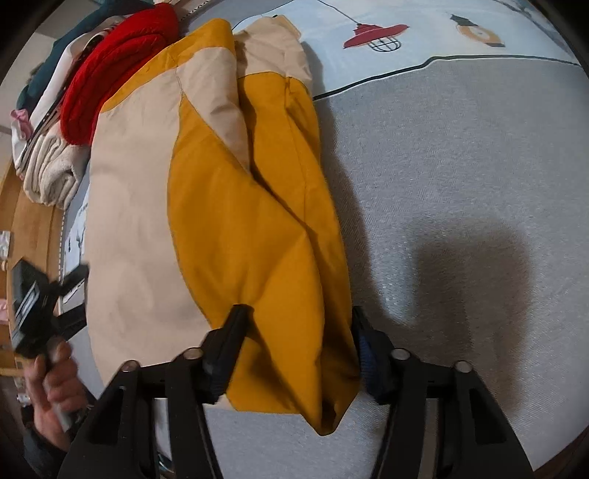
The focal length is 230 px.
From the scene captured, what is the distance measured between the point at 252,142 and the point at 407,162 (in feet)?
0.328

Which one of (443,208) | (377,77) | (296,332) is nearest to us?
(296,332)

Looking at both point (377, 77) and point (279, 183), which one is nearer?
point (279, 183)

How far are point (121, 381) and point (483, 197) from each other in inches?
8.14

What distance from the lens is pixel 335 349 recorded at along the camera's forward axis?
99 millimetres

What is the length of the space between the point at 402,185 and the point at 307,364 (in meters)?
0.118

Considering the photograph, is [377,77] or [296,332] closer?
[296,332]

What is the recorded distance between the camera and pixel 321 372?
0.302ft

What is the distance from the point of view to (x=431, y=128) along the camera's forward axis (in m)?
0.123

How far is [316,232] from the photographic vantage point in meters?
0.104

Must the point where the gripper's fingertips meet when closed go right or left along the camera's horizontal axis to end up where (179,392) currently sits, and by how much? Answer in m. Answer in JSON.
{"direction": "left", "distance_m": 0.037}

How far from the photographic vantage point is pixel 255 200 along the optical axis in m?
0.108

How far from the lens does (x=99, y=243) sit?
191 mm

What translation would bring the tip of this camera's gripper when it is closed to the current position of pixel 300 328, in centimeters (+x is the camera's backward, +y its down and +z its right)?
(3.7, -0.3, 0.1)

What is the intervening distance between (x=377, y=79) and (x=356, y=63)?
0.033 meters

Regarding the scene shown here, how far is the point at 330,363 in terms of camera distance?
0.319 ft

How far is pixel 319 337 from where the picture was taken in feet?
0.292

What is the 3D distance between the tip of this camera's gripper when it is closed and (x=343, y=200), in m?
0.078

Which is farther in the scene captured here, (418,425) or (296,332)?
(296,332)

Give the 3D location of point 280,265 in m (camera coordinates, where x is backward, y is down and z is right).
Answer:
(-0.101, 0.007, -0.007)

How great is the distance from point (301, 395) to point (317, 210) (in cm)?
8.7

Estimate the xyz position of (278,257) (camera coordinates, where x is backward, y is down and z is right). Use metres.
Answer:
(-0.102, 0.003, -0.007)

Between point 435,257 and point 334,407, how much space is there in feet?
0.330

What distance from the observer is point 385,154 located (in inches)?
5.36

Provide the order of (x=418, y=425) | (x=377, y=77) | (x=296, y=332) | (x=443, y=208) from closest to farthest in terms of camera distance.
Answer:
(x=418, y=425) → (x=296, y=332) → (x=443, y=208) → (x=377, y=77)

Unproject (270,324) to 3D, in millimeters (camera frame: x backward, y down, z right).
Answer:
(-100, 34, -11)

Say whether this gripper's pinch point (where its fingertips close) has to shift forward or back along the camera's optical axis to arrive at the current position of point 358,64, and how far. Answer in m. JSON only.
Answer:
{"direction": "forward", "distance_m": 0.022}
